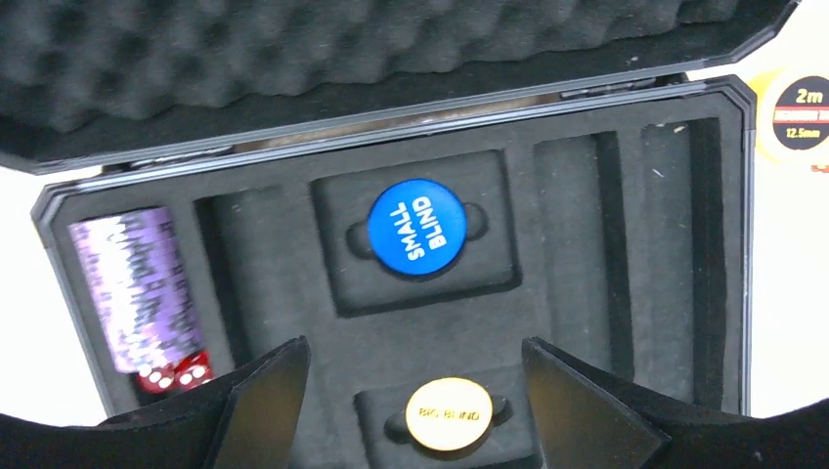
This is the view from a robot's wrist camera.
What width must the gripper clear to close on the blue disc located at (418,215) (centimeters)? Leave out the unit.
4.8
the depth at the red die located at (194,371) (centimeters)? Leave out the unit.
20.3
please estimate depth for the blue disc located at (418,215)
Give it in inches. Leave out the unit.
8.2
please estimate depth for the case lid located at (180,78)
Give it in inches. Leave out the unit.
7.0
